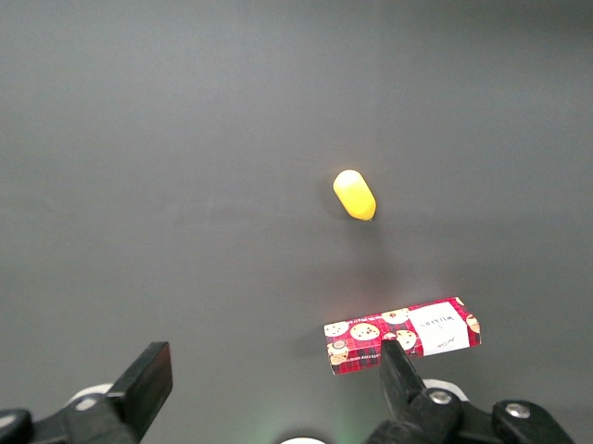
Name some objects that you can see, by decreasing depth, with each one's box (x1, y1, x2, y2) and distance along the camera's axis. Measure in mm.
1. white round object: [66, 383, 113, 405], 653 mm
2. red patterned box: [324, 297, 481, 374], 554 mm
3. yellow plastic capsule: [334, 170, 376, 221], 539 mm

